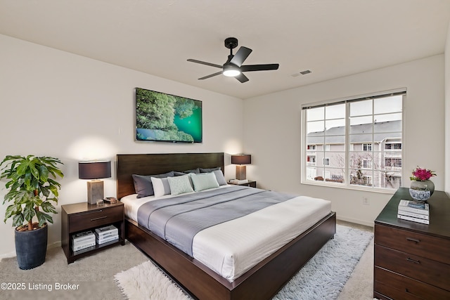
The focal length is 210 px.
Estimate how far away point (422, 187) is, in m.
2.189
